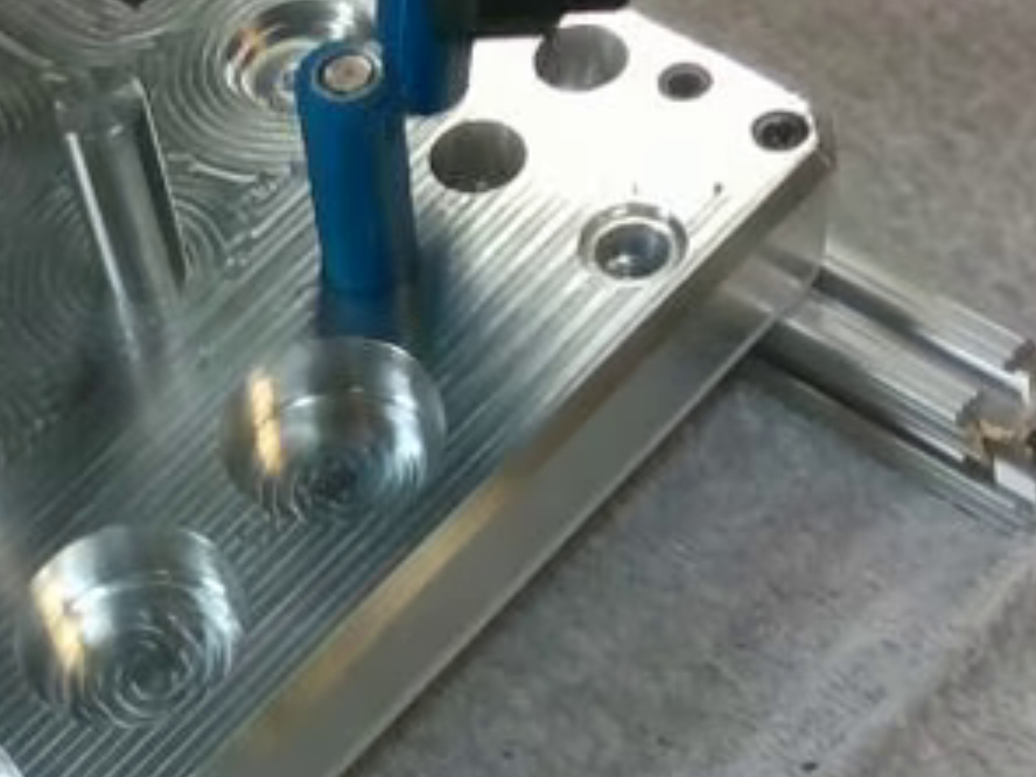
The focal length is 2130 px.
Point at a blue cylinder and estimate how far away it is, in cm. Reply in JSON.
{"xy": [348, 103], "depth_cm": 34.2}
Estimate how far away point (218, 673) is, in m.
0.348
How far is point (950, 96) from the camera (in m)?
0.453
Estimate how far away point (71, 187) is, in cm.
36.8
